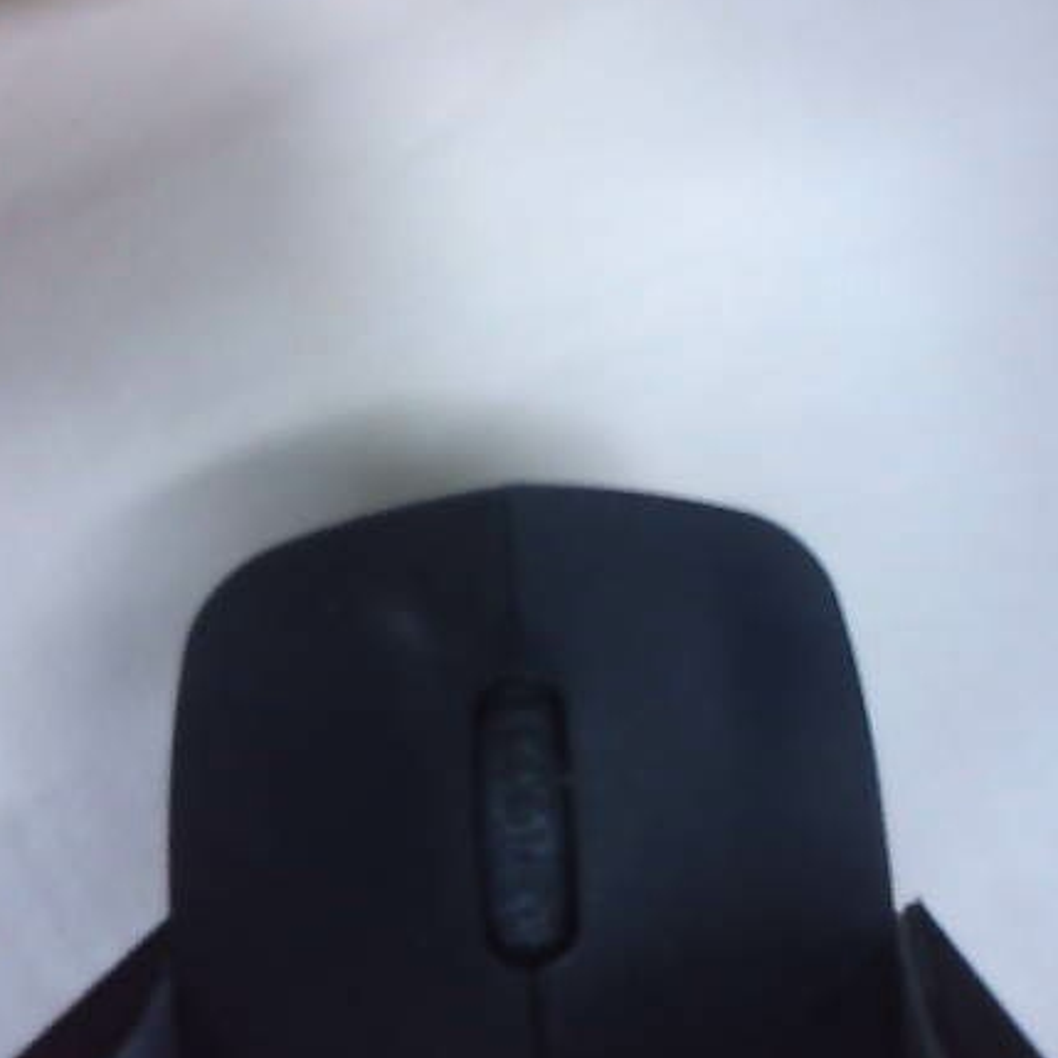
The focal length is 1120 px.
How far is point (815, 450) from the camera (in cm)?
14.5
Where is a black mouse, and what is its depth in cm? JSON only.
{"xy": [526, 790], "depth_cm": 7.7}
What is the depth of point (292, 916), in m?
0.080
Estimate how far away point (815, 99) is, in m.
0.135
